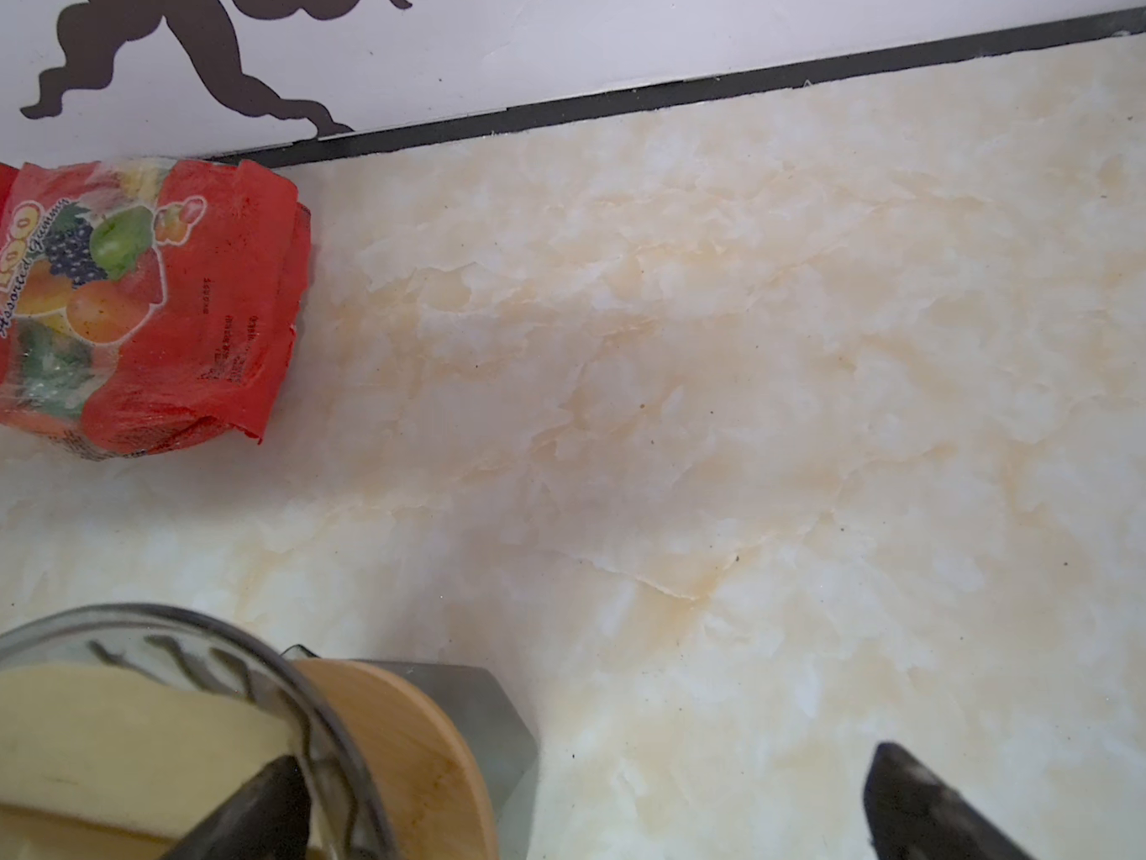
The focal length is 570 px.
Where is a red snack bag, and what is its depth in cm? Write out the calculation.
Pixel: (113, 323)
Edges: (72, 448), (161, 159)
Apparent span = √((161 - 72)² + (448 - 159)²) = 302 px
Real span ≈ 14.3 cm
Depth = focal length × real span / apparent span = 570 × 14.3 / 302 = 27.0 cm
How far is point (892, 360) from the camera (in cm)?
27.3
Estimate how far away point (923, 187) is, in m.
0.304
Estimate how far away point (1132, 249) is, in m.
0.281
